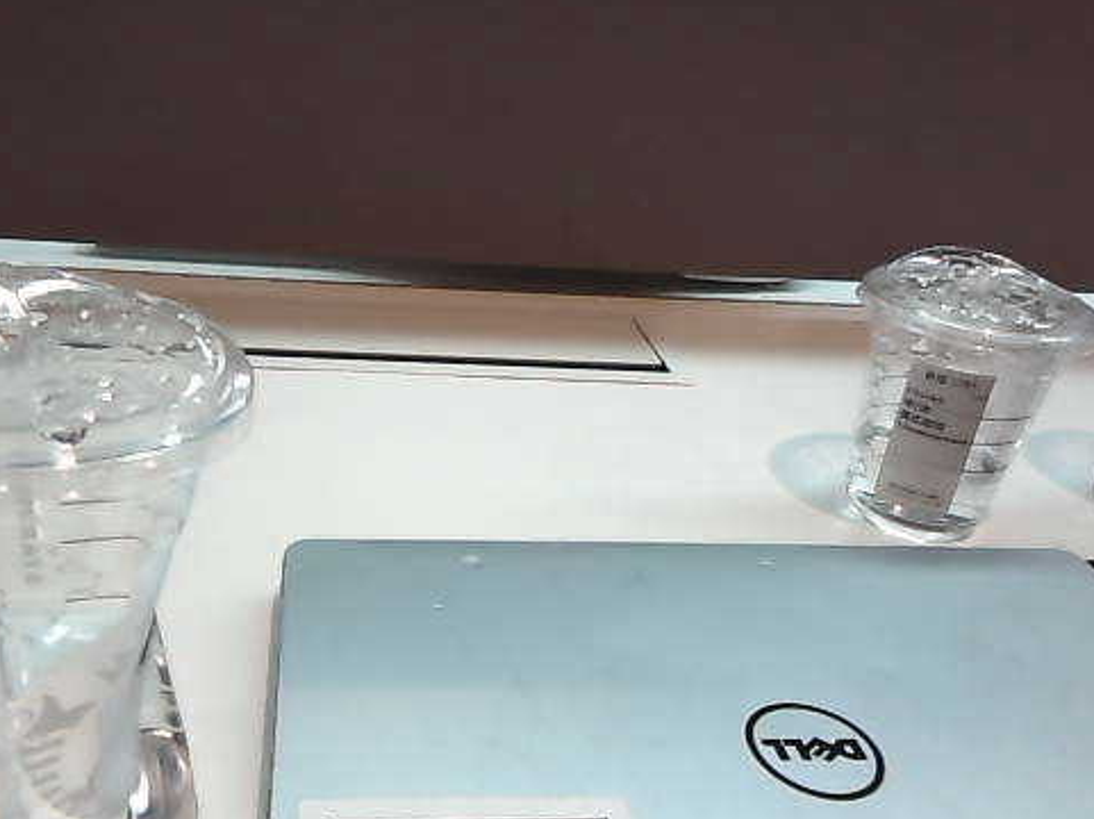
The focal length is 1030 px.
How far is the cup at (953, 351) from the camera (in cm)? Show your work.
Actual size ≈ 12.7 cm
Opposite edges: (855, 505), (1011, 261)
Size in the image = √((1011 - 855)² + (505 - 261)²) = 290 px
Distance = focal length · actual size / size in the image = 1030 · 12.7 / 290 = 45.1 cm
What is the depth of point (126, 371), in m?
0.221
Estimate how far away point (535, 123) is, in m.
0.677
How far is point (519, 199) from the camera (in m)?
0.704
